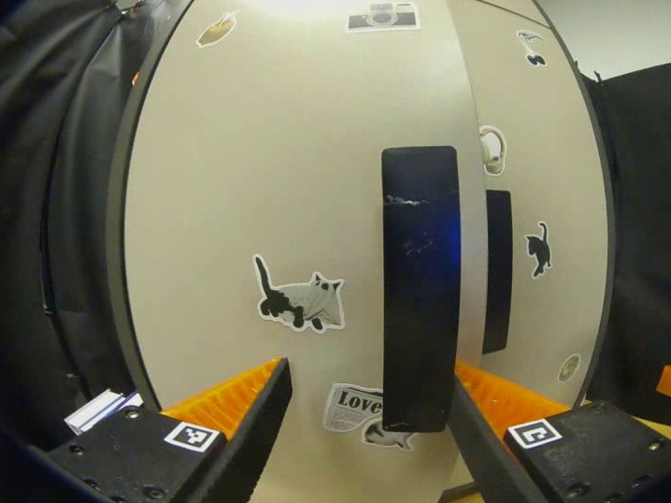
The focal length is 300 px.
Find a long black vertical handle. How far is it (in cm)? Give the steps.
Location: (421, 200)
Edge pixels: (385, 289), (459, 289)
Span in the image = 459 - 385 = 74 px
Actual span ~ 3.1 cm
Depth = focal length * actual span / span in the image = 300 * 3.1 / 74 = 12.6 cm
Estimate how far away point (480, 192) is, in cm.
14.1
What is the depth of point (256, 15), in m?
0.170
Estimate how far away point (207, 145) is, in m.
0.166
